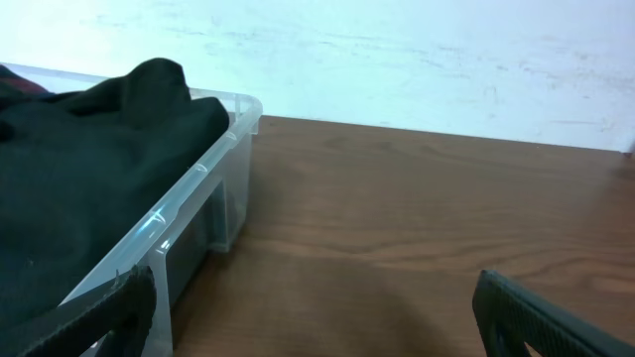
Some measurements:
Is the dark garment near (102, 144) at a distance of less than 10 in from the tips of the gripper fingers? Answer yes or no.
yes
